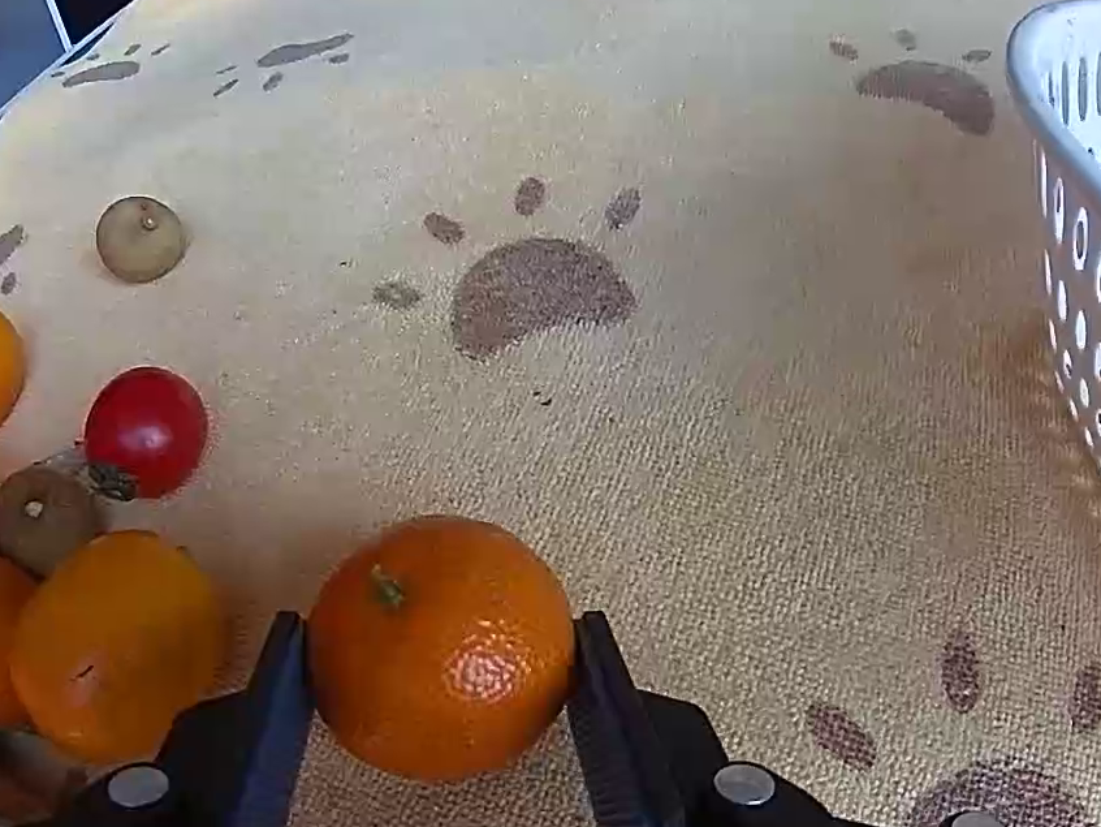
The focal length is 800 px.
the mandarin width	0.04 m
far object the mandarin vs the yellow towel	The yellow towel
